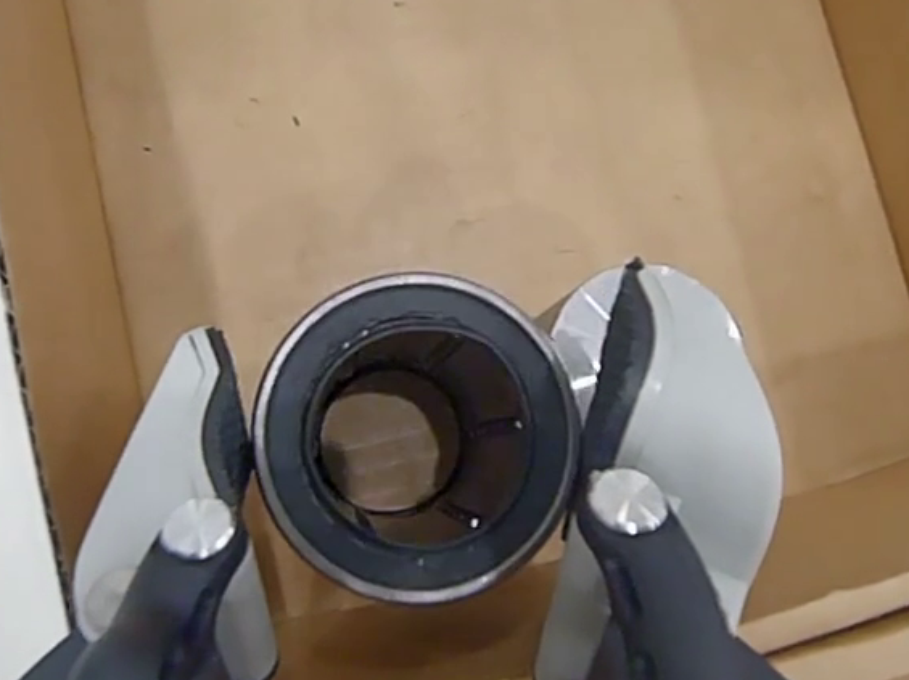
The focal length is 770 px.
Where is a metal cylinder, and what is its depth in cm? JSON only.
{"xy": [414, 418], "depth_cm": 17.8}
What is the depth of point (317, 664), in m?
0.144
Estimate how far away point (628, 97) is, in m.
0.204
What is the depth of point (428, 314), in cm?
11.8
